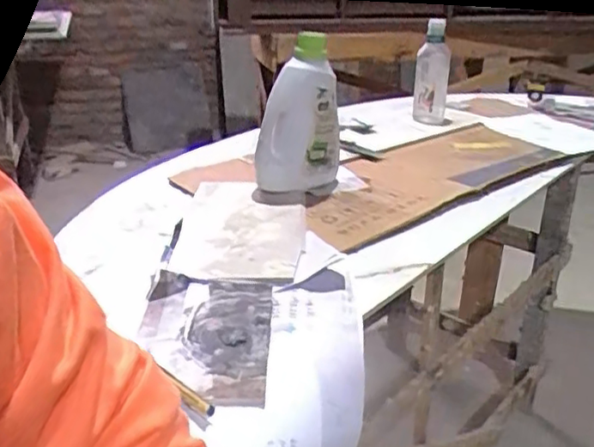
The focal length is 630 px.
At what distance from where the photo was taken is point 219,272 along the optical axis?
2.921ft

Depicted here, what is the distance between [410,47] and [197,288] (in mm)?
994

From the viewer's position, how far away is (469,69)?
2217 millimetres

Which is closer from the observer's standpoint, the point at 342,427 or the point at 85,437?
the point at 85,437

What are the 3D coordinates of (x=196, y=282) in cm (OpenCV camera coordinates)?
(-13.7, 8.0, 86.2)

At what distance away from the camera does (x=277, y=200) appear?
1.06 metres

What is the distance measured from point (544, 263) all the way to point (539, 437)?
1.630ft

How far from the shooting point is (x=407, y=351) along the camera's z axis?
77.49 inches

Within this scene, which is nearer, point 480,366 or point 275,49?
point 480,366

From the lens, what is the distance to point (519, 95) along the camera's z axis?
5.558 feet

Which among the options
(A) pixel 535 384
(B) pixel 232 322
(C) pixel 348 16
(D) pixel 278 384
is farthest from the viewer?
(A) pixel 535 384

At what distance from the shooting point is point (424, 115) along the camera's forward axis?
4.657ft

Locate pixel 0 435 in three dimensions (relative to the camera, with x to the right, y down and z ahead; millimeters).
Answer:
(-114, 81, 243)

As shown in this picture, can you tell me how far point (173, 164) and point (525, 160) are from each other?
73.0 cm

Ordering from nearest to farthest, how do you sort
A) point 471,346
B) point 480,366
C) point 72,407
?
point 72,407 < point 471,346 < point 480,366

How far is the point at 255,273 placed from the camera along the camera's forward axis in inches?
34.53

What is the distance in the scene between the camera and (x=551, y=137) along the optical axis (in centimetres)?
143.1

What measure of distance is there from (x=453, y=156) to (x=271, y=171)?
0.40 metres

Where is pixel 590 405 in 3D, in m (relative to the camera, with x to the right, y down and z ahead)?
(0.812, 0.503, 1.750)

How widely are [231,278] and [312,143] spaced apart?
321mm

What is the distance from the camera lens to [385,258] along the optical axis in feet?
3.06

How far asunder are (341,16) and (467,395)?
1111 mm

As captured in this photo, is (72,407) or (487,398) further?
(487,398)
